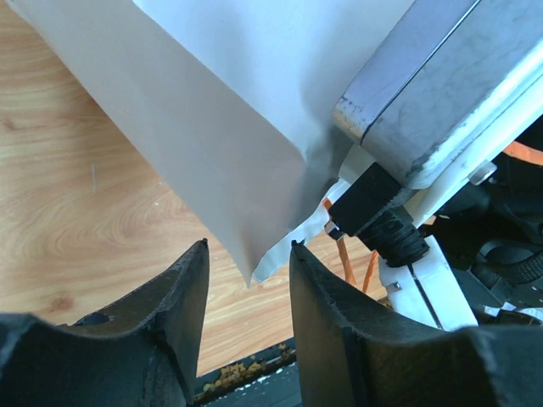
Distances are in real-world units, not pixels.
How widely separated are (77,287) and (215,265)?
123mm

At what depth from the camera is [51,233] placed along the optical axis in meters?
0.271

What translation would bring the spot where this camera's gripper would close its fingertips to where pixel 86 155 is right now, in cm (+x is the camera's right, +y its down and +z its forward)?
(-13.5, -5.6, 12.8)

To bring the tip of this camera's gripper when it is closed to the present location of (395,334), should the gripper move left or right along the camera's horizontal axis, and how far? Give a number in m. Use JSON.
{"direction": "right", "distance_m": 0.031}

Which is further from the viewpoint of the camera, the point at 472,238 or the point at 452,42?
the point at 472,238

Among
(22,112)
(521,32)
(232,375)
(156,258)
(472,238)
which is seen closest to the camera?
(521,32)

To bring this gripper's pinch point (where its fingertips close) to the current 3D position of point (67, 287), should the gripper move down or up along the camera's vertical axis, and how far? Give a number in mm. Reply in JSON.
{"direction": "down", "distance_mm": 49}

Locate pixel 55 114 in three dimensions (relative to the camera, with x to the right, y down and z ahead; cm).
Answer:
(-16.0, -6.6, 26.1)

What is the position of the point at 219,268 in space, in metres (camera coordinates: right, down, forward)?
(-0.052, 0.063, 0.355)

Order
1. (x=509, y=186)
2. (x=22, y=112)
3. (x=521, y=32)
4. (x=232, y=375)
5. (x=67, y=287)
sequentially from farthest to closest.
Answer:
(x=232, y=375)
(x=67, y=287)
(x=22, y=112)
(x=509, y=186)
(x=521, y=32)

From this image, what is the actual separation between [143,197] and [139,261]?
0.056 m

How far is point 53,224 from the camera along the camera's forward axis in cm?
27.1

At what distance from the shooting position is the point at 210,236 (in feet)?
1.127

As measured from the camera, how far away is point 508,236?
0.188 metres

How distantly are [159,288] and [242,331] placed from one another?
309mm

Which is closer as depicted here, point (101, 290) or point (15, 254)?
point (15, 254)

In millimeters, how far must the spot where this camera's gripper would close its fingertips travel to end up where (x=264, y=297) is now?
254

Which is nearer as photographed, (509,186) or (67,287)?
(509,186)

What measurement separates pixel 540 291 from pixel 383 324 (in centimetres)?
17.1

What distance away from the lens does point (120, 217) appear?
11.73 inches

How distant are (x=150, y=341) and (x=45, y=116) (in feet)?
0.853

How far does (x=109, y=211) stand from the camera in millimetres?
292

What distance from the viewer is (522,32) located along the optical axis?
5.8cm

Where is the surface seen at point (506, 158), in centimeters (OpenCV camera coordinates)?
(9.1, -1.8, 14.7)

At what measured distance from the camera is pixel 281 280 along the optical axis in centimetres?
39.9

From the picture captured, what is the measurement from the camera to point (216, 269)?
354mm

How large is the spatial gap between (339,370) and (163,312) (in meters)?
0.038
